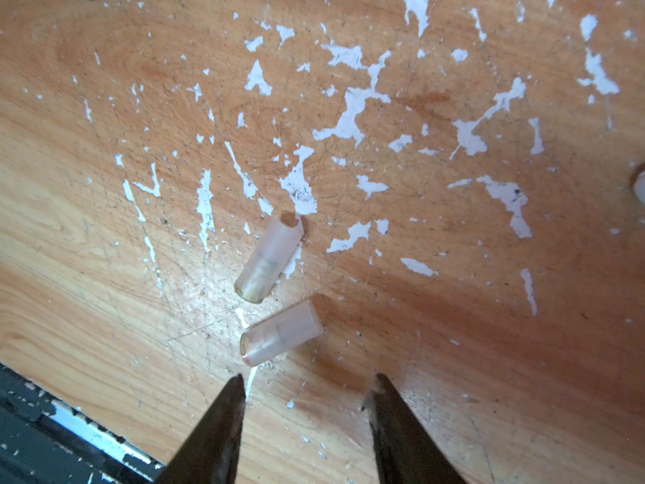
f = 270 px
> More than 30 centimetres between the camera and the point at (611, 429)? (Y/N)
N
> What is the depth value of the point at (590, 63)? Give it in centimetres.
11.8 centimetres
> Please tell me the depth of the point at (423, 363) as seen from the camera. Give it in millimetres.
126 millimetres
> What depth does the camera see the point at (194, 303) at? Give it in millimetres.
135 millimetres
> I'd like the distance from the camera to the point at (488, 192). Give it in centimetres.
12.3 centimetres
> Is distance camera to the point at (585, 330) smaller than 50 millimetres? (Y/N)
N
